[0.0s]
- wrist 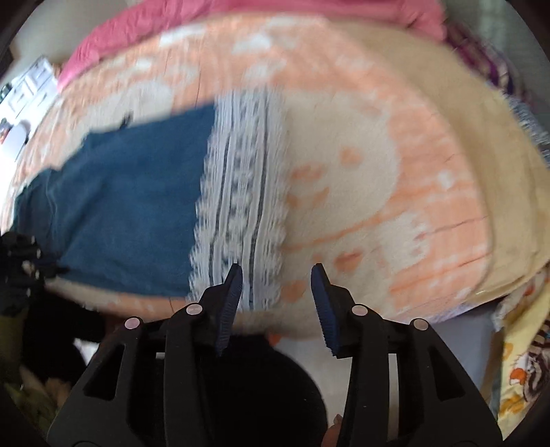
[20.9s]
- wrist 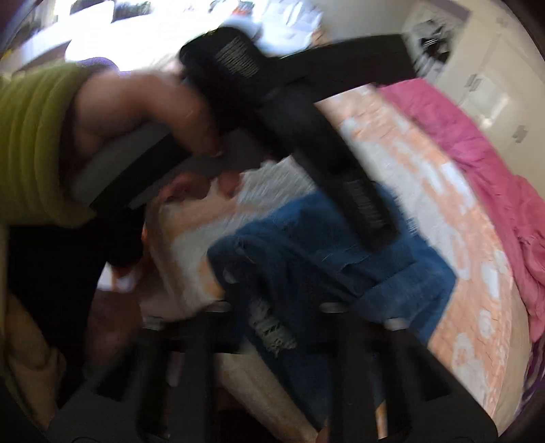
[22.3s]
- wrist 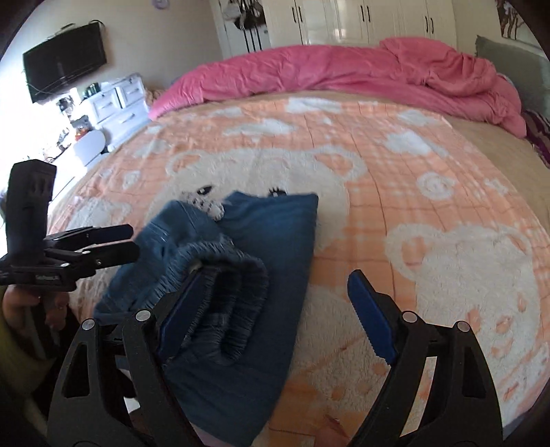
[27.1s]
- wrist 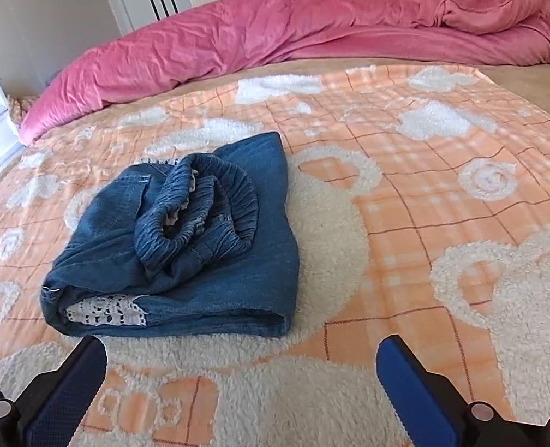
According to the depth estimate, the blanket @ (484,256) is eight inches from the camera.
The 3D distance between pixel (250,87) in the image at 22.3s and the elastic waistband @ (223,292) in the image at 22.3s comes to thirty-two inches.
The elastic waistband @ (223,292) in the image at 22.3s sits six inches from the camera.
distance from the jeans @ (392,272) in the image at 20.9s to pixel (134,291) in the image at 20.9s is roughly twenty-five inches
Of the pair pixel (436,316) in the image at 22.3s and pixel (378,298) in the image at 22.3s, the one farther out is pixel (436,316) in the image at 22.3s.
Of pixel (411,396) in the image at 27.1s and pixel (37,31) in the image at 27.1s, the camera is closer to pixel (411,396) in the image at 27.1s.
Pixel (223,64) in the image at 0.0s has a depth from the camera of eleven inches.
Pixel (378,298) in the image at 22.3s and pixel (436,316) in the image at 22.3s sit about four inches from each other.
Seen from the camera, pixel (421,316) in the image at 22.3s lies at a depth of five inches.
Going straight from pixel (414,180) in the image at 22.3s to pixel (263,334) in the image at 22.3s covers eleven inches.
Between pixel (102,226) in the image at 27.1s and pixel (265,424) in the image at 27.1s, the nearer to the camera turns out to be pixel (265,424) in the image at 27.1s.
